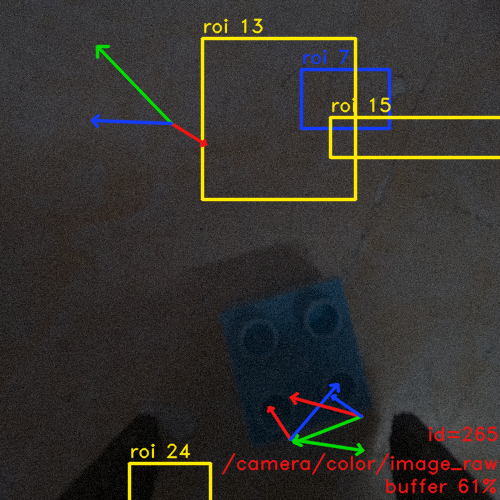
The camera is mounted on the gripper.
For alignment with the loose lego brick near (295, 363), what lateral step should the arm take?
5 millimeters to the right
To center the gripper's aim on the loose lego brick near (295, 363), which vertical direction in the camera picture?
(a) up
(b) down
a
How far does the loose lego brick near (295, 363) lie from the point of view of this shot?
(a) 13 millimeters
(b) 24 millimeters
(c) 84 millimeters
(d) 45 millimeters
c
